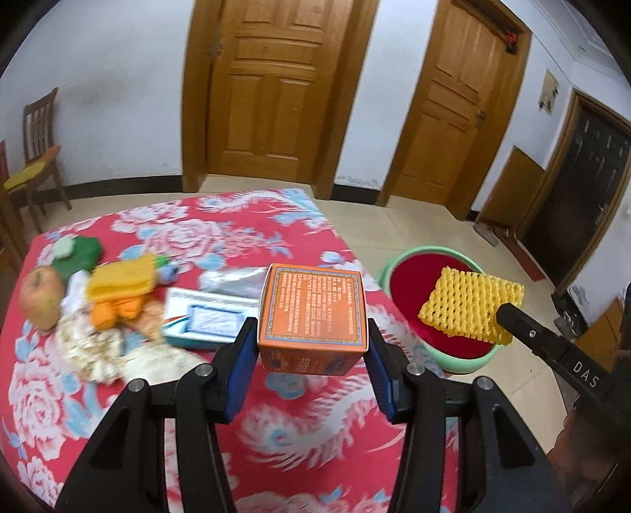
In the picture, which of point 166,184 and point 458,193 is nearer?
point 166,184

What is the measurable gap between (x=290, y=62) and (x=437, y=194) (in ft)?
5.36

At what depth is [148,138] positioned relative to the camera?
1.08 meters

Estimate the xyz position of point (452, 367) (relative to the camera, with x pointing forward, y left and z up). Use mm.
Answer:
(259, -183, -140)

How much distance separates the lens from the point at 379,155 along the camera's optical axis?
1425mm

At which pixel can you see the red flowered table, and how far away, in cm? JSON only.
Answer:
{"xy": [276, 434], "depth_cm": 15.8}

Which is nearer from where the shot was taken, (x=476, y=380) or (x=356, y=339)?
(x=476, y=380)

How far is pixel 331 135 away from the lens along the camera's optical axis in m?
1.30

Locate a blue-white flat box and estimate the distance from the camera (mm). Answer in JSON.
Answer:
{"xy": [209, 320], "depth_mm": 188}

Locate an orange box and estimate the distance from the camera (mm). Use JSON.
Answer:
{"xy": [314, 316], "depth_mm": 104}

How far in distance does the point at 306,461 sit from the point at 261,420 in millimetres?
51

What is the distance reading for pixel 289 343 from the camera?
0.10 m

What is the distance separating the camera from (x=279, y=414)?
0.17 meters

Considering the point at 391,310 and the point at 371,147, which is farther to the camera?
the point at 371,147

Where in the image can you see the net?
(469,308)

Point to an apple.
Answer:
(42,296)

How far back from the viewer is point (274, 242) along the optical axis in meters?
0.33

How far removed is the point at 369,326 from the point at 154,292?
9.42 inches

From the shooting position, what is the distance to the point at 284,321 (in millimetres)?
101

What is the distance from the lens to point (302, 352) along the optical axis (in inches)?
3.82

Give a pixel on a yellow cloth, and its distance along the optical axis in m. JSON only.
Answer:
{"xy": [122, 280], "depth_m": 0.170}

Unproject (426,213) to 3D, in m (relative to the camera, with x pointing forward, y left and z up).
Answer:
(1.816, -0.936, 0.393)

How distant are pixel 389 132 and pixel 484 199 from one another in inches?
48.17
